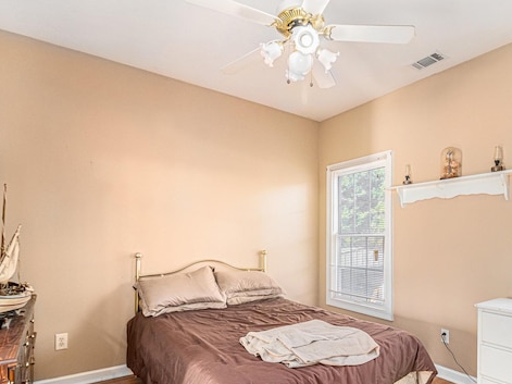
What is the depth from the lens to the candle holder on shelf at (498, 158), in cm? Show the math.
Edge pixels: (500, 145), (497, 171)
Real size parallel to the image plane ~ 20.4 cm
Apparent size = sqrt((500 - 497)**2 + (171 - 145)**2) = 26 px
Focal length ~ 340 px
Distance = focal length * real size / apparent size = 340 * 20.4 / 26 = 266.8 cm
